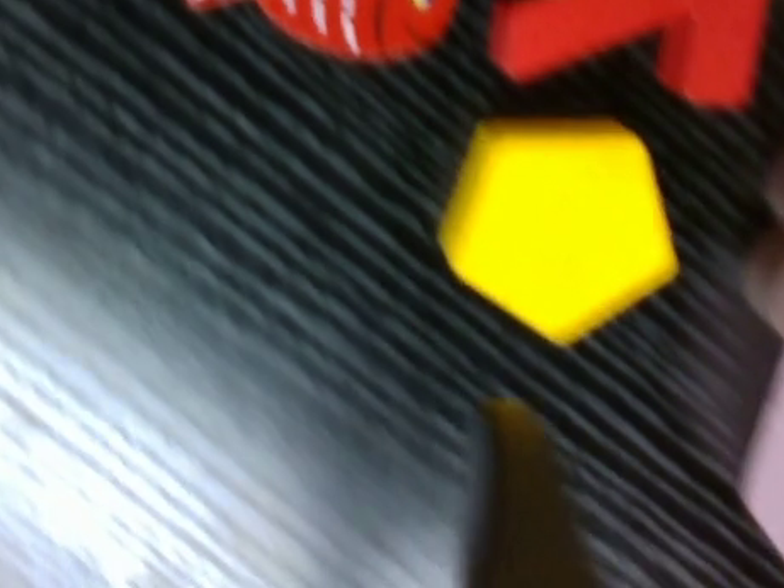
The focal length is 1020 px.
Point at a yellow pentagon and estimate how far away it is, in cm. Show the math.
Location: (556, 223)
Opposite edges: (448, 254), (660, 198)
Apparent size = √((660 − 448)² + (254 − 198)²) = 219 px
Actual size ≈ 3.4 cm
Distance from the camera = focal length × actual size ÷ apparent size = 1020 × 3.4 ÷ 219 = 15.8 cm
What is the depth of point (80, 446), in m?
0.19
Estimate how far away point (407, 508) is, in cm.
19.8
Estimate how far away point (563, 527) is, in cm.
8.6
